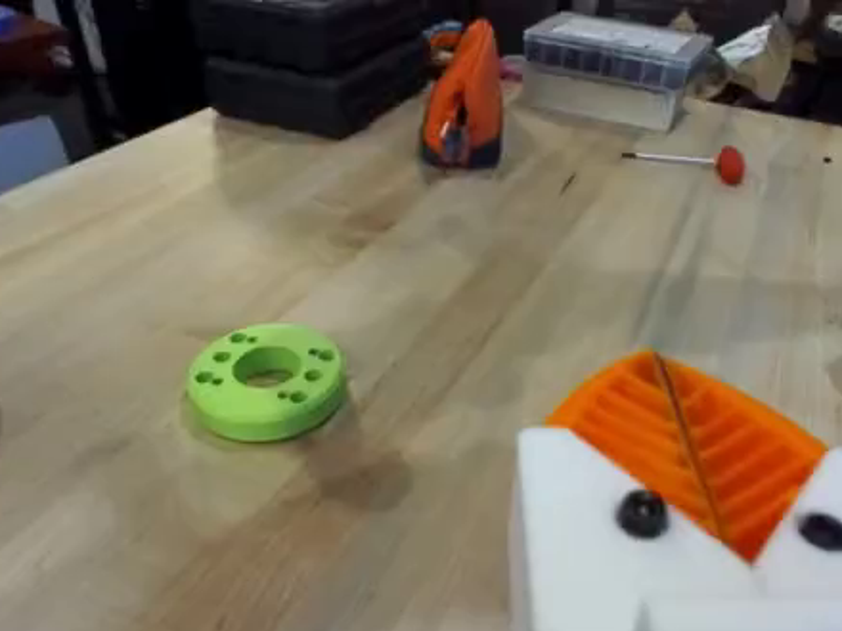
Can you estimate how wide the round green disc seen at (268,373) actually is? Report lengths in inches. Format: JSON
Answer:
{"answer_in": 3}
